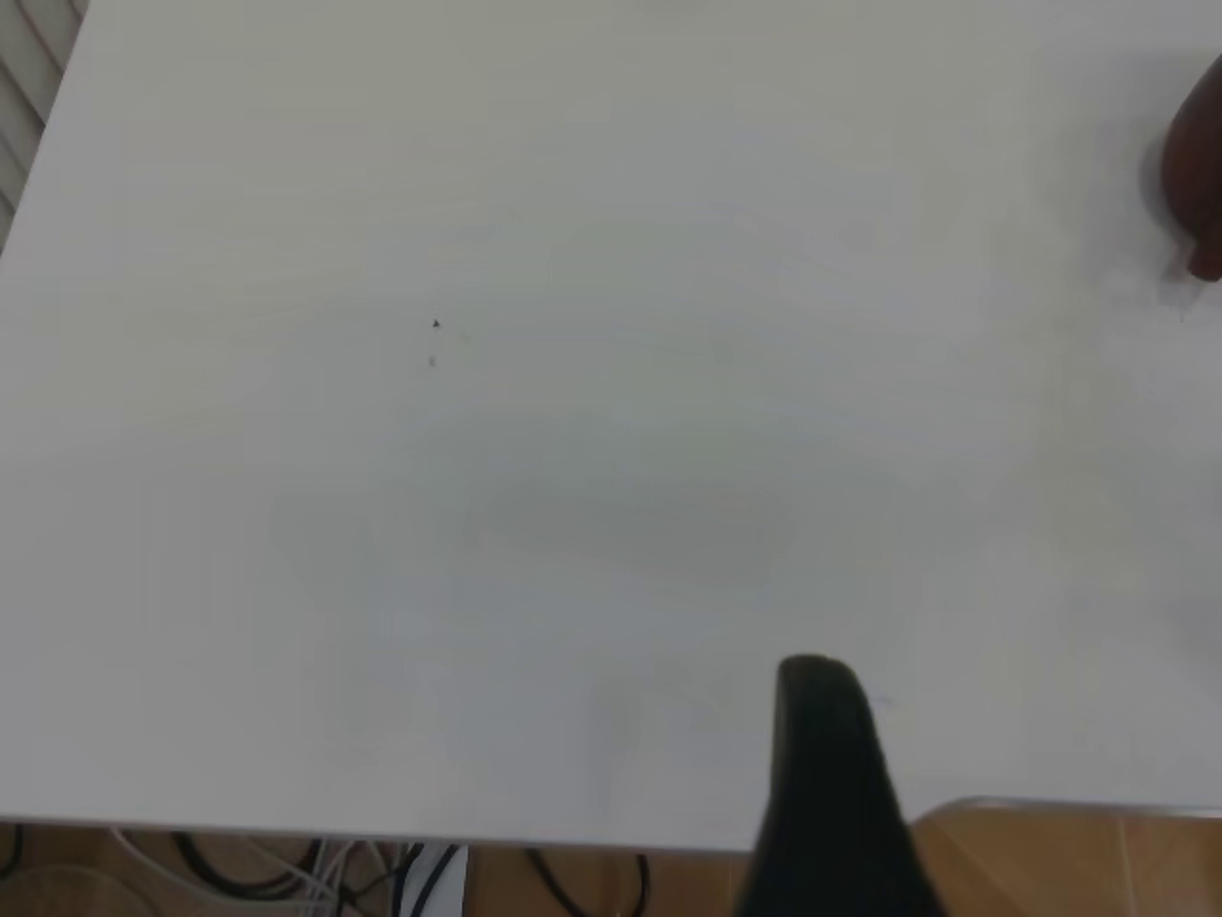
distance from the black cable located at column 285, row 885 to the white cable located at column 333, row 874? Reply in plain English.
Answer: ~5.6 centimetres
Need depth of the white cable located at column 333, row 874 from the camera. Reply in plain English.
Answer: It's about 137.0 centimetres away.
